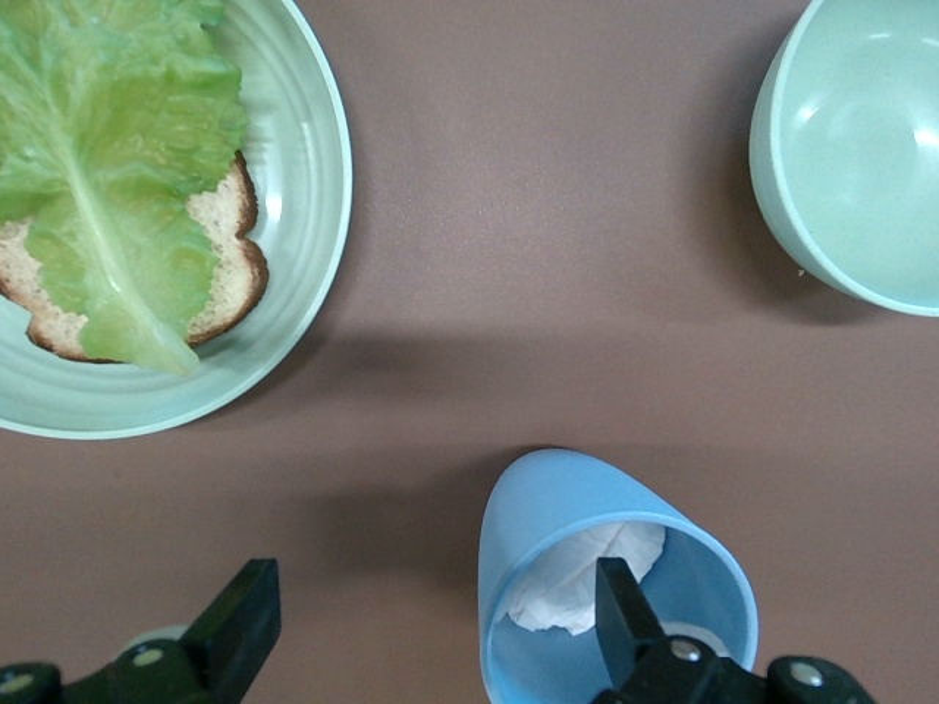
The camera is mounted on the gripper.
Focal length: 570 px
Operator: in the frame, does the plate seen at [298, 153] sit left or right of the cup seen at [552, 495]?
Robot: Left.
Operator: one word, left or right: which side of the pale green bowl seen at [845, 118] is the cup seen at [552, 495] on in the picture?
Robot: Left.
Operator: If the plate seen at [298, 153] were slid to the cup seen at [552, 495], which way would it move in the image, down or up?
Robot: Down.
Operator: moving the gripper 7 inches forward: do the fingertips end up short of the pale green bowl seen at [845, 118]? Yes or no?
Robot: No.
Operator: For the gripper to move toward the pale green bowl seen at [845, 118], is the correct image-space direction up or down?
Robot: Up.
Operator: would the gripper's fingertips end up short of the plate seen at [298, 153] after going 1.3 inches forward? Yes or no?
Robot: Yes.
